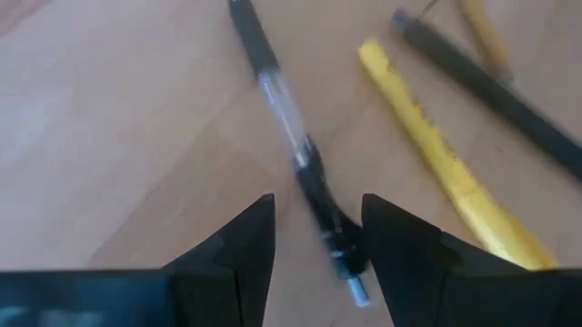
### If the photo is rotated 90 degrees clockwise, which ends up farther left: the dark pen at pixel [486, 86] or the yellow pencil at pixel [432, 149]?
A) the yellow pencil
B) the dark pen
A

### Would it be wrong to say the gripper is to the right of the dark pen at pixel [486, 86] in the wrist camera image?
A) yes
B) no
A

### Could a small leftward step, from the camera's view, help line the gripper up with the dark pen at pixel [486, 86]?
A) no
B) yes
A

